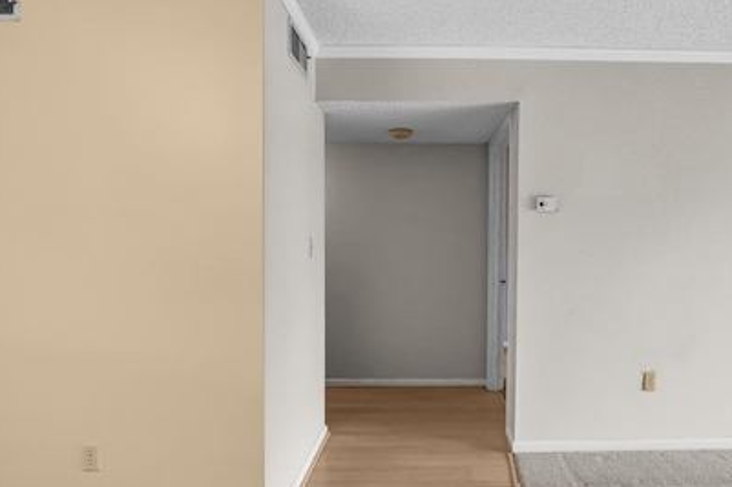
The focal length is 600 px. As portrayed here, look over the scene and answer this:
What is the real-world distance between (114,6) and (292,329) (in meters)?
1.64

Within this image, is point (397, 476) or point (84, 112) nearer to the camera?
point (84, 112)

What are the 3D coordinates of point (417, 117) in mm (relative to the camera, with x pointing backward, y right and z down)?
(-4121, 363, -874)

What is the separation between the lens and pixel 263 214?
248 centimetres

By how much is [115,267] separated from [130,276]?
0.07 meters

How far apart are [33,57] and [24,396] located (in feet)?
4.53

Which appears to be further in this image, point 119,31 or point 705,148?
point 705,148

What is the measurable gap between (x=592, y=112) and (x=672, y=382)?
1.75m

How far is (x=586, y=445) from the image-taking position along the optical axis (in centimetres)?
359

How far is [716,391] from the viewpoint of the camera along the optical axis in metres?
3.54

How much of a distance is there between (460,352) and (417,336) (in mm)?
425

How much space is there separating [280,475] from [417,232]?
299cm

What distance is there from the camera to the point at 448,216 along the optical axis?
538 cm

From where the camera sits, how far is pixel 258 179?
8.09ft

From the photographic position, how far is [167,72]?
2.50 m

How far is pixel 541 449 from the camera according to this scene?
3.60m

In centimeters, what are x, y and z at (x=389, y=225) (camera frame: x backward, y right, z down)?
(-543, 23, -17)

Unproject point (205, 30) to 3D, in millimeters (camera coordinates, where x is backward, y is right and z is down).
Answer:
(-2477, -641, -864)

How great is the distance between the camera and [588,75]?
354 centimetres

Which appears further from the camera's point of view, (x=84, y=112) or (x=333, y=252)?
(x=333, y=252)

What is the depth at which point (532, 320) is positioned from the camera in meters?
3.61

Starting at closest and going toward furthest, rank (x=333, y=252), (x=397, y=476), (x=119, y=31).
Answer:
(x=119, y=31)
(x=397, y=476)
(x=333, y=252)

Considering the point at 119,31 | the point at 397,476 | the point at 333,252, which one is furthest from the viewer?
the point at 333,252
